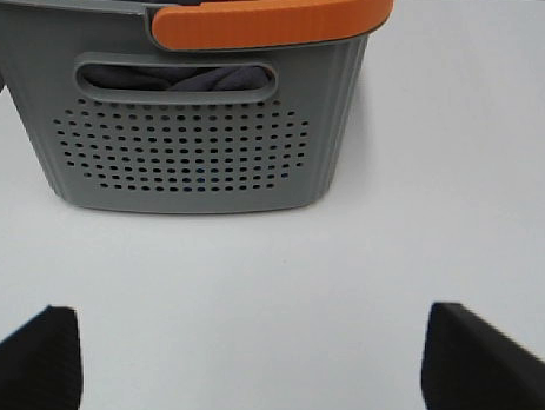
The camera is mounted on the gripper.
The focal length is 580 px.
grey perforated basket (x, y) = (184, 161)
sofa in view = no
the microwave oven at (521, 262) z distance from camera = not in frame
